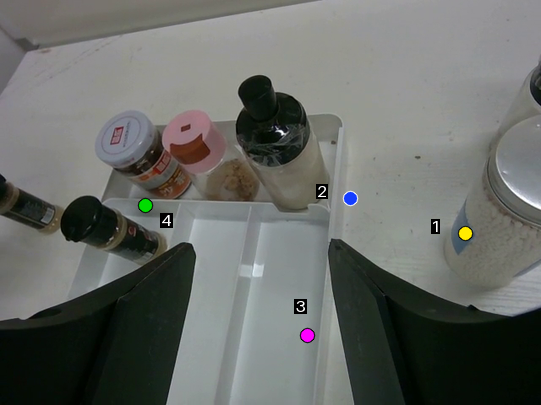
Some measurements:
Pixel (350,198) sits 0.33 meters from the camera.
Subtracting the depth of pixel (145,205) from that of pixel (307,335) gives -0.08 meters.
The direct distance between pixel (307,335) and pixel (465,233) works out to 0.15 meters.
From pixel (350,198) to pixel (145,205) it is 0.22 meters.
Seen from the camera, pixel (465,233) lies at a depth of 0.22 meters.
